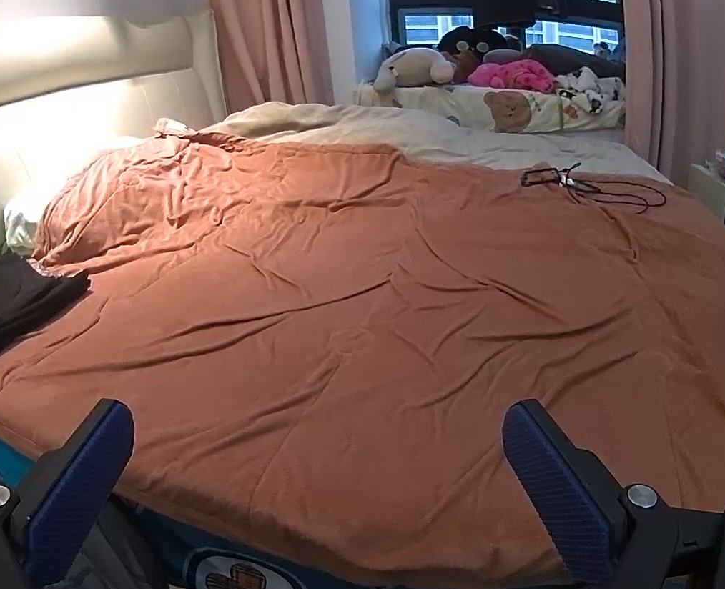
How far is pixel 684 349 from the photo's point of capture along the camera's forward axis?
0.439 m

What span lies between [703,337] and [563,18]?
233.8 cm

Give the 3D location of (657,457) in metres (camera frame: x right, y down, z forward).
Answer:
(0.266, 0.147, 0.324)

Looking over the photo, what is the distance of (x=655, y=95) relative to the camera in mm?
1307

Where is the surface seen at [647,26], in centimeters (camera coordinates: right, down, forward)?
(106.0, -92.4, 118.3)

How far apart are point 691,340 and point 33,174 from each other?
1.693 metres

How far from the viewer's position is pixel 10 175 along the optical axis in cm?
107.3

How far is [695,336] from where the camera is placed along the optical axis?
0.452m

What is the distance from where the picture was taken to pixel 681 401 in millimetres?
373

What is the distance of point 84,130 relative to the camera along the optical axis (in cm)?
138.4

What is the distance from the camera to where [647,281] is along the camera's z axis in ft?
1.870

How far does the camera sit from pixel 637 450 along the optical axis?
0.335 metres

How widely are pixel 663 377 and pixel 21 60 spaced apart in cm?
188.0

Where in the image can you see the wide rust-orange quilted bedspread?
(358,309)
